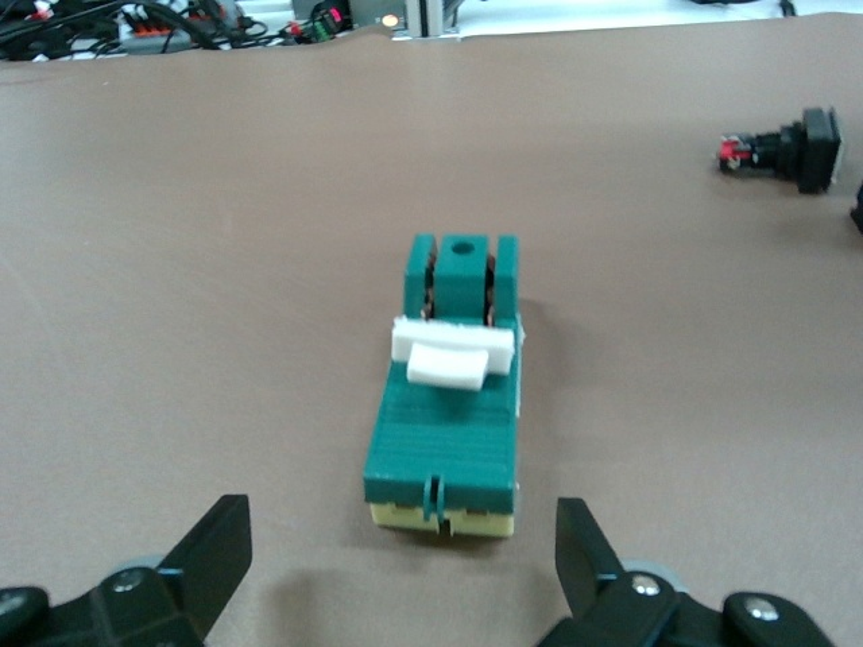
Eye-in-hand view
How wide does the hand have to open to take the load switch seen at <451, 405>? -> I'd estimate 4.4 cm.
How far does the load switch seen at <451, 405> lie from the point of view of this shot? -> Around 16.5 cm.
